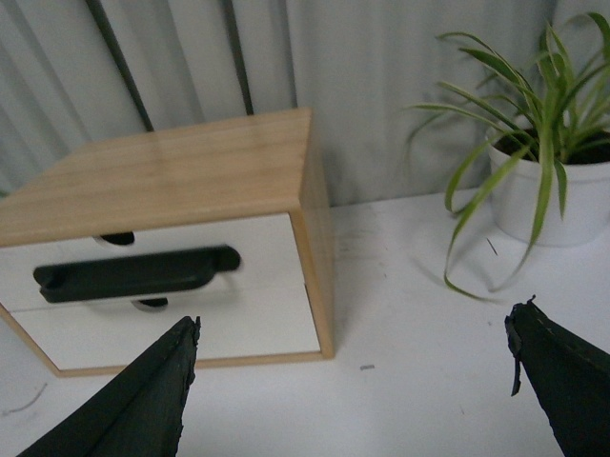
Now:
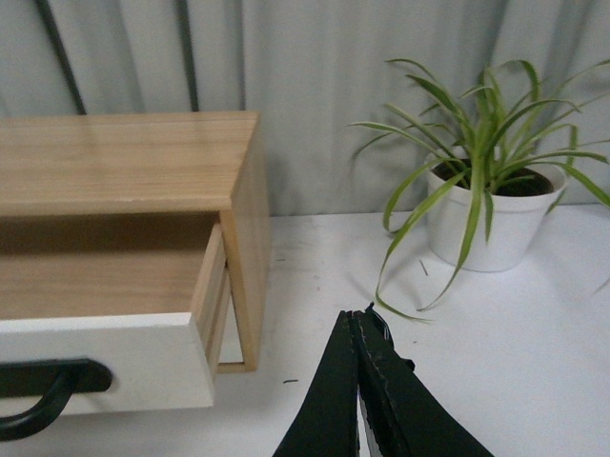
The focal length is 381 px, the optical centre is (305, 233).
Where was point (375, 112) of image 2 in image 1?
[428, 92]
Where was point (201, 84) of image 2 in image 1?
[254, 87]
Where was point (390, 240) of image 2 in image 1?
[454, 221]
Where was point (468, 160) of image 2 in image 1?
[533, 130]
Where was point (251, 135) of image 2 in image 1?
[308, 133]
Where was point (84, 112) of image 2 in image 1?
[152, 129]
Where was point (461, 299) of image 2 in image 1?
[536, 276]
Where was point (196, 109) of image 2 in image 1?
[251, 111]
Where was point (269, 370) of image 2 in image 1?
[345, 358]
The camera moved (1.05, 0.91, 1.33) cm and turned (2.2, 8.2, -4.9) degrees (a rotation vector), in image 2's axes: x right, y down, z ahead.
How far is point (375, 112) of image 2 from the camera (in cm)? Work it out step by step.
In image 1: (428, 92)
Lens distortion: small
Corrected for the turn = (428, 92) rotated by (-2.2, -8.2, 4.9) degrees = (379, 121)
Shift in y = 121 − 112 = 9 px, too small to triangulate
Depth by eye ≈ 57.0 cm
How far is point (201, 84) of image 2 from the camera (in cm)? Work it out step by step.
In image 1: (254, 87)
Lens distortion: small
Corrected for the turn = (254, 87) rotated by (-2.2, -8.2, 4.9) degrees = (211, 94)
Shift in x = 211 − 201 = 10 px
Pixels from centre = 211 − 305 = -94 px
Depth = (focal length × move right − pixels from centre × move ahead) / shift = (381 × 1.05 − (-94) × 1.33) / 10 = (400.05 − (-125.02)) / 10 = 525.07 / 10 = 52.5 cm
